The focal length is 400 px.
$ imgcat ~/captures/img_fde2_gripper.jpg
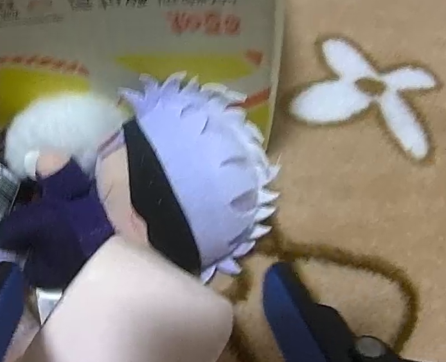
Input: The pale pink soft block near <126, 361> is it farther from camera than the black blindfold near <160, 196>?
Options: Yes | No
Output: No
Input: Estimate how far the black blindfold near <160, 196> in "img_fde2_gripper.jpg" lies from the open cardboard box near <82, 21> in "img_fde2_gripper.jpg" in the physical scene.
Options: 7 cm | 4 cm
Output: 7 cm
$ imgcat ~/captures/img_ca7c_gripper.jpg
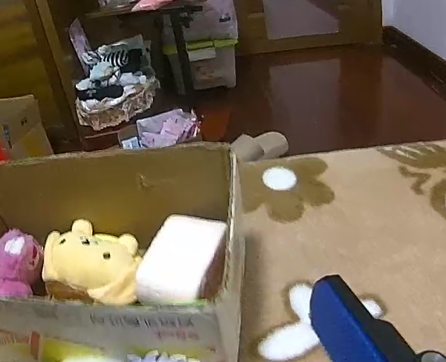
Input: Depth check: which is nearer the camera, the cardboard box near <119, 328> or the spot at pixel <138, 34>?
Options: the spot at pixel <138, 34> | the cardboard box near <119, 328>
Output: the cardboard box near <119, 328>
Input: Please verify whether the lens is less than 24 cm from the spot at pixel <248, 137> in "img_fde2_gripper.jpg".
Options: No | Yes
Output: Yes
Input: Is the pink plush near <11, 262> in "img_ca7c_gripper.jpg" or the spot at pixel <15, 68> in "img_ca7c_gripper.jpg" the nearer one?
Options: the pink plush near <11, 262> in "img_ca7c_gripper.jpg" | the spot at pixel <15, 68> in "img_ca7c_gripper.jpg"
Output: the pink plush near <11, 262> in "img_ca7c_gripper.jpg"
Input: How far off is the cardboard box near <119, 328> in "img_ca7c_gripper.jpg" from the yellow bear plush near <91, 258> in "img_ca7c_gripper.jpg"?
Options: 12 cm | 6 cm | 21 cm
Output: 12 cm
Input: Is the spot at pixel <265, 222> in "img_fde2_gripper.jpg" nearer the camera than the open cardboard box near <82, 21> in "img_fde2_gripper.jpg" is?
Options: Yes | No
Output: No
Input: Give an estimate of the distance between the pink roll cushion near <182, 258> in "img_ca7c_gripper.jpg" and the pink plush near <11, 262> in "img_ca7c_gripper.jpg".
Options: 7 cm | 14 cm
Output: 14 cm
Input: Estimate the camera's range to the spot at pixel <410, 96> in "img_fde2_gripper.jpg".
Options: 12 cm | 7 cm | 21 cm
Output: 21 cm
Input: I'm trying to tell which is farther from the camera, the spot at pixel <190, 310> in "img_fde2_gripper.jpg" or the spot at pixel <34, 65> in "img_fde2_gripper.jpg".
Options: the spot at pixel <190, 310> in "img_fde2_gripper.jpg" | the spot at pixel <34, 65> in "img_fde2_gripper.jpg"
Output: the spot at pixel <34, 65> in "img_fde2_gripper.jpg"
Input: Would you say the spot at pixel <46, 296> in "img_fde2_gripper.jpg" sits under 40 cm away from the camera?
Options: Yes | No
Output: Yes
